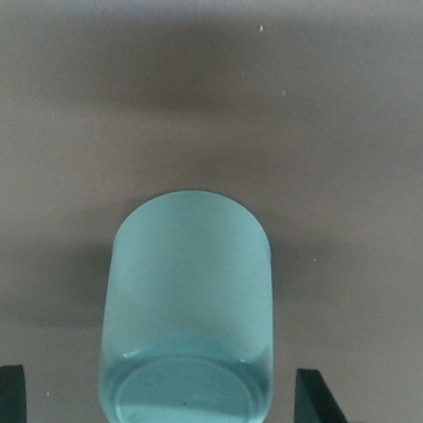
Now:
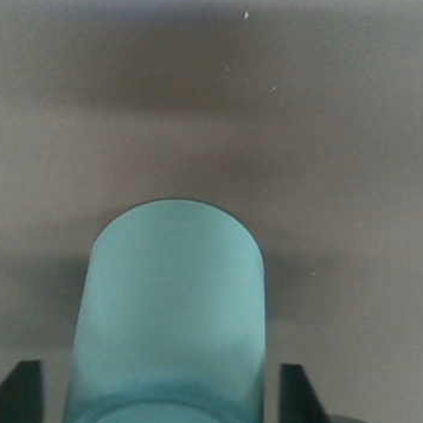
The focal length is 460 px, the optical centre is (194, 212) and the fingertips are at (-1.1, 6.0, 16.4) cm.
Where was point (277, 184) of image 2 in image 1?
[284, 177]
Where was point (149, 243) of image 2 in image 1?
[170, 228]
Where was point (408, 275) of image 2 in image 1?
[402, 262]
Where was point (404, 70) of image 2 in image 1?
[398, 79]
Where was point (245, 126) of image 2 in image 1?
[255, 125]
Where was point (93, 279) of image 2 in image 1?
[117, 261]
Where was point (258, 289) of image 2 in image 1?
[266, 272]
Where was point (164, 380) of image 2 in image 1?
[187, 340]
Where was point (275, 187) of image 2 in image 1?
[282, 180]
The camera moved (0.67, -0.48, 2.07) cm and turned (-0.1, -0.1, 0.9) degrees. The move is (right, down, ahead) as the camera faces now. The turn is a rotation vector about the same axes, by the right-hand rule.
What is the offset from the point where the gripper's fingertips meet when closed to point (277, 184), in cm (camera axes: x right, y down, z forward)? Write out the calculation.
Match in image 1: (284, 177)
Lens distortion: small
With the camera's turn undone = (284, 177) rotated by (0.1, 0.1, -0.9) degrees = (284, 175)
Parallax in y = 175 - 184 = -9 px, too small to triangulate
Estimated depth ≈ 17.5 cm
Right of the camera = (x - centre x) * depth / focal length = (277 - 194) * 17.5 / 460 = 3.2 cm
Down from the camera = (y - centre y) * depth / focal length = (184 - 212) * 17.5 / 460 = -1.1 cm
Offset = (right, down, depth) - fingertips = (3.2, -1.1, 17.5) - (-1.1, 6.0, 16.4) = (4.3, -7.1, 1.1) cm
Between the fingers? no
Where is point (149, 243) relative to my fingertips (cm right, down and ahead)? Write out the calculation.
Match in image 1: (170, 228)
Lens distortion: small
With the camera's turn undone = (170, 228) rotated by (0.1, 0.1, -0.9) degrees = (171, 228)
Parallax in x = 171 - 149 = 22 px
Pixels from centre = 171 - 194 = -23 px
Depth = (focal length * move right - pixels from centre * move ahead) / parallax = (460 * 0.67 - (-23) * 2.07) / 22 = (308.2 - (-47.61)) / 22 = 355.81 / 22 = 16.2 cm
Right of the camera = (x - centre x) * depth / focal length = (149 - 194) * 16.2 / 460 = -1.6 cm
Down from the camera = (y - centre y) * depth / focal length = (243 - 212) * 16.2 / 460 = 1.1 cm
Offset = (right, down, depth) - fingertips = (-1.6, 1.1, 16.2) - (-1.1, 6.0, 16.4) = (-0.5, -4.9, -0.2) cm
Between the fingers? no
